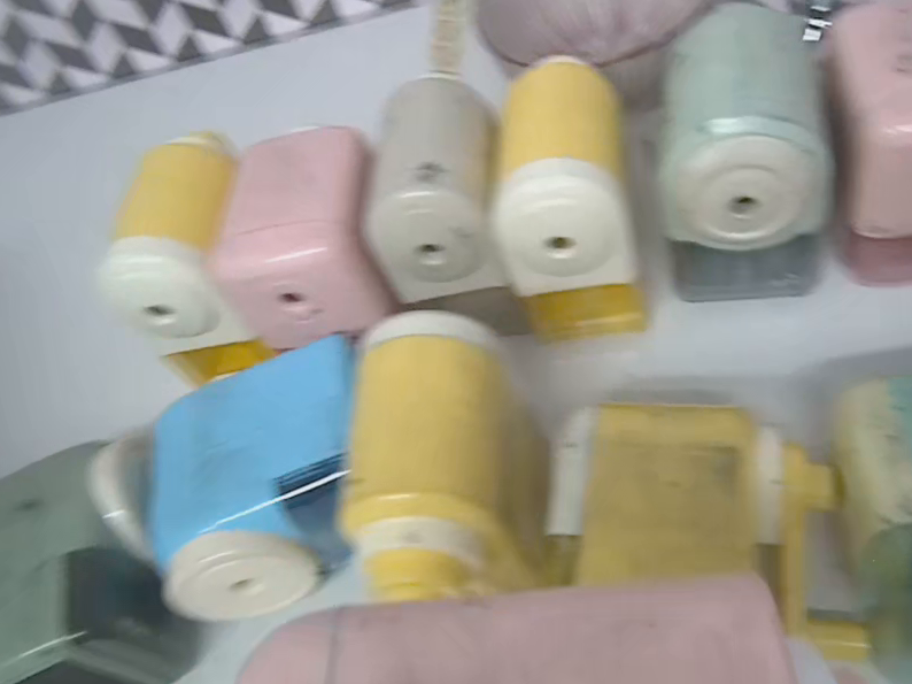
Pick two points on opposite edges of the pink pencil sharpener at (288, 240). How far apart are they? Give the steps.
Actual size ≈ 5.5 cm
Opposite edges: (210, 255), (358, 227)
Apparent size = √((358 − 210)² + (255 − 227)²) = 151 px
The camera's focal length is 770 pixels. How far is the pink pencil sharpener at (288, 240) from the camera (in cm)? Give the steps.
Depth = focal length × actual size / apparent size = 770 × 5.5 / 151 = 28.0 cm
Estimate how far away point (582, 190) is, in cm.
25.9
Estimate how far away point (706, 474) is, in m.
0.230
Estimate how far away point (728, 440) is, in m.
0.235
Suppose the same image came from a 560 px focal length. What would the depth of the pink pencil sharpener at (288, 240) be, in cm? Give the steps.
Depth = focal length × actual size / apparent size = 560 × 5.5 / 151 = 20.4 cm
